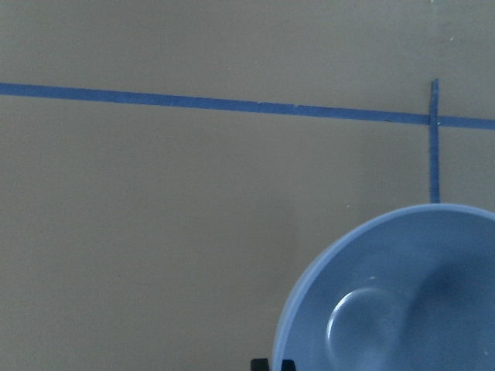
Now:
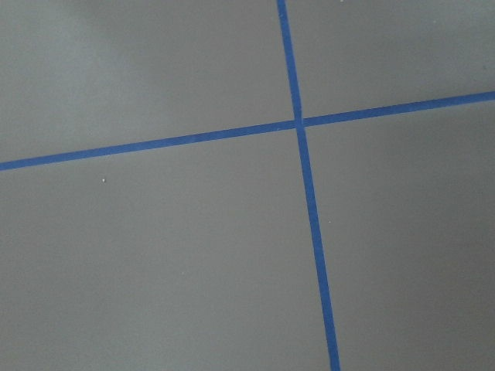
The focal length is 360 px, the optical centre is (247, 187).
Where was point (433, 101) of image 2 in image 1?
[152, 97]
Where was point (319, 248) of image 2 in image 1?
out of view
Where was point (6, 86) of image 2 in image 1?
out of view
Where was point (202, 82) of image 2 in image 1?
out of view
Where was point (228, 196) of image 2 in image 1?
out of view
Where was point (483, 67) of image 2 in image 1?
[222, 70]
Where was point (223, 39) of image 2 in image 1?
out of view
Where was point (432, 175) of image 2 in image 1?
[128, 189]
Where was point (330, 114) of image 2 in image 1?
[15, 84]
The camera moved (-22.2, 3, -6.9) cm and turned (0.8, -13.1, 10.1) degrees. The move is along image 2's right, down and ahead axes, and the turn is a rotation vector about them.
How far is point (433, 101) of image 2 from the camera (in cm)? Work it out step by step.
Same point in image 1: (152, 97)
Lens distortion: small
Without the rotation = (152, 97) rotated by (-0.8, 13.1, -10.1) degrees = (223, 116)
Shift in x = 223 - 433 = -210 px
Pixels from centre = 223 - 247 = -24 px
Depth = (focal length × move right - pixels from centre × move ahead) / shift = (360 × (-22.2) - (-24) × (-6.9)) / (-210) = (-7992 - 165.6) / (-210) = -8157.6 / (-210) = 38.8 cm
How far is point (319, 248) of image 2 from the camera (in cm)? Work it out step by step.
Same point in image 1: out of view, so can't triangulate
Estimated depth ≈ 38.3 cm
